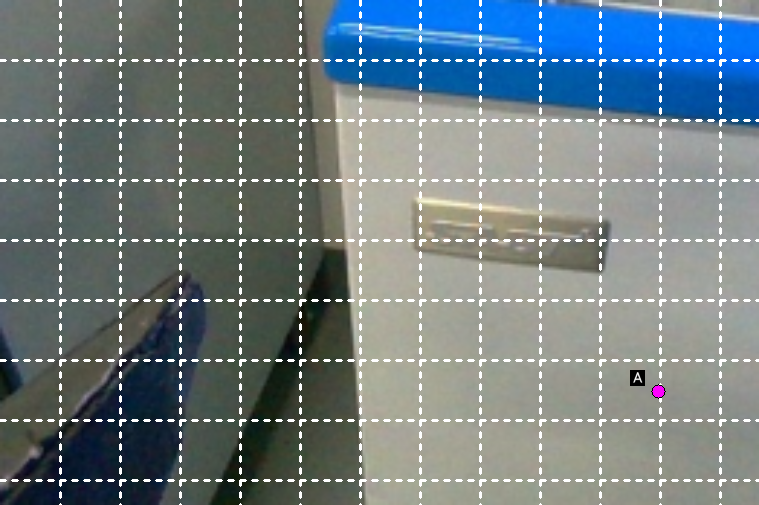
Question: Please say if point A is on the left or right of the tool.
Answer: Right.

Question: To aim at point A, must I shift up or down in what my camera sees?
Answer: Down.

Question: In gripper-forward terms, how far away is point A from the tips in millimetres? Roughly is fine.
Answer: 159 millimetres.

